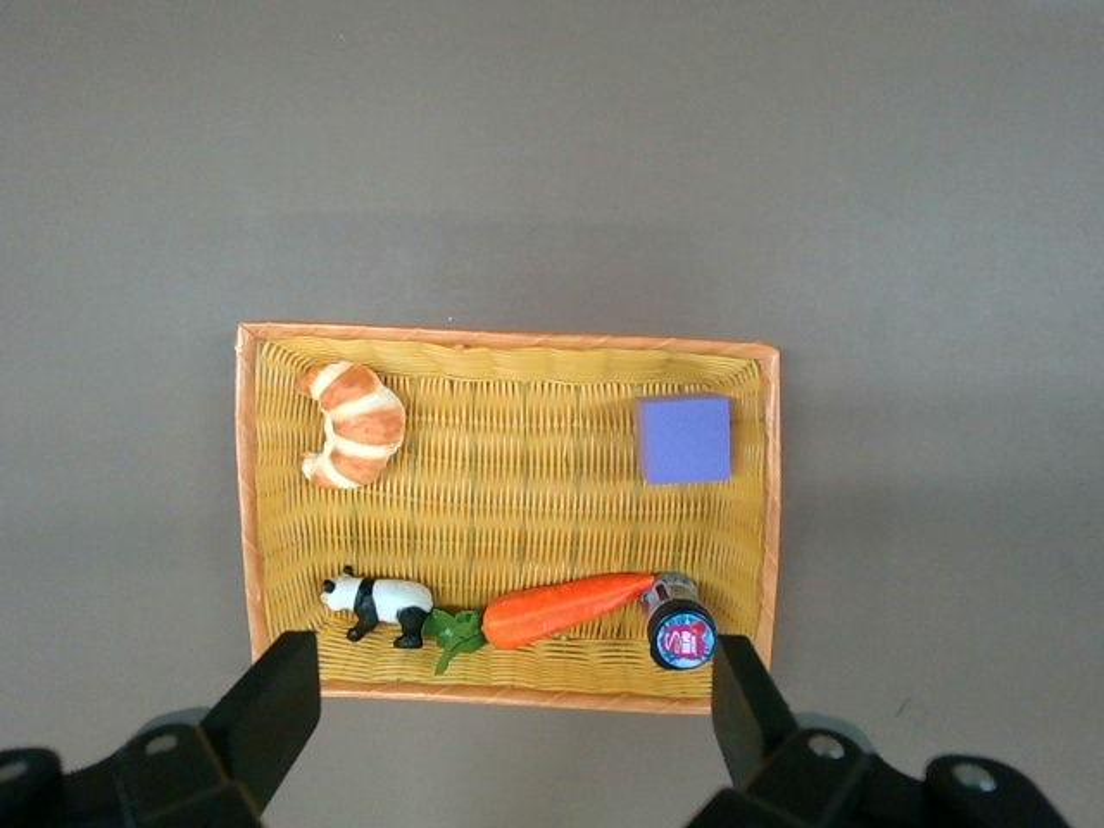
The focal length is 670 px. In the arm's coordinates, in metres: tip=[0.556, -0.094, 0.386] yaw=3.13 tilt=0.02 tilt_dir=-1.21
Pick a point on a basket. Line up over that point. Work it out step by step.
Basket: pixel (511, 490)
Where the gripper would land: (548, 464)
Offset right in the picture ≈ -0.031 m
Offset up in the picture ≈ -0.021 m
Picture right, in the arm's axes = (cos(yaw), sin(yaw)) = (cos(3.13), sin(3.13)) = (-1.000, 0.012)
Picture up, in the arm's axes = (-sin(yaw), cos(yaw)) = (-0.012, -1.000)
Move = offset right × picture right + offset up × picture up = -0.031 × (-1.000, 0.012) + (-0.021) × (-0.012, -1.000) = (0.031, 0.021) m
Goal = tip + move = (0.556, -0.094) + (0.031, 0.021) = (0.587, -0.073) m
Length of the move = √(0.031² + 0.021²) = 0.037 m
Lined up already (within 0.02 m)? 0.037 ≥ 0.02, so no
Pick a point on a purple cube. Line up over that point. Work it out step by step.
Purple cube: pixel (683, 432)
Where the gripper would land: (548, 464)
Offset right in the picture ≈ 0.099 m
Offset up in the picture ≈ 0.030 m
Picture right, in the arm's axes = (cos(yaw), sin(yaw)) = (cos(3.13), sin(3.13)) = (-1.000, 0.012)
Picture up, in the arm's axes = (-sin(yaw), cos(yaw)) = (-0.012, -1.000)
Move = offset right × picture right + offset up × picture up = 0.099 × (-1.000, 0.012) + 0.030 × (-0.012, -1.000) = (-0.099, -0.029) m
Goal = tip + move = (0.556, -0.094) + (-0.099, -0.029) = (0.457, -0.123) m
Length of the move = √((-0.099)² + (-0.029)²) = 0.103 m
Lined up already (within 0.02 m)? 0.103 ≥ 0.02, so no
